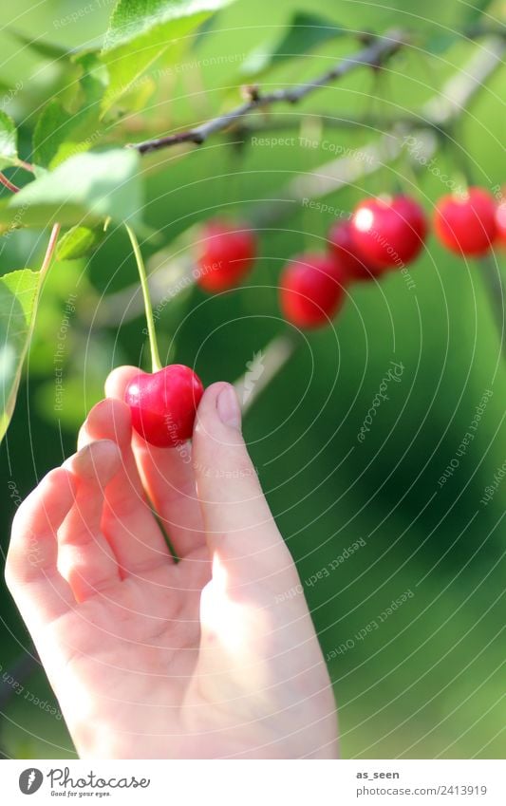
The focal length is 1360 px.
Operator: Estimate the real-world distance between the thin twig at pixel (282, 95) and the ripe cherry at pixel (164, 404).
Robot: 9.0 cm
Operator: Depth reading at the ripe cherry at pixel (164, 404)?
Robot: 35.6 cm
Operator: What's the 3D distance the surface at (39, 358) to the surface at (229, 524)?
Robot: 15.2 cm
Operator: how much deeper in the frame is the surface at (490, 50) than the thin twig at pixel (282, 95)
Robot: 5.9 cm
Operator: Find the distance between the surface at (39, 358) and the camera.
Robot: 48.5 cm
